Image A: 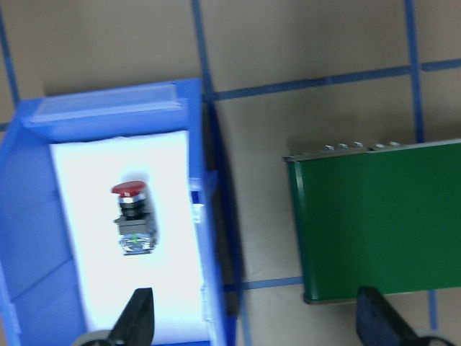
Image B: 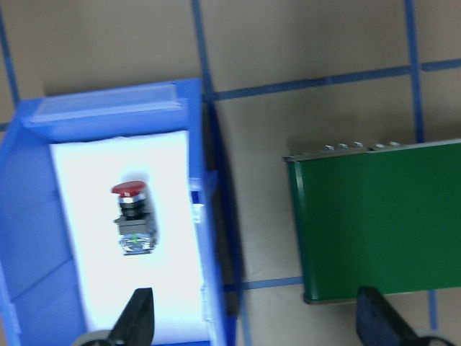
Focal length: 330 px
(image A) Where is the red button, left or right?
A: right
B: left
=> B: left
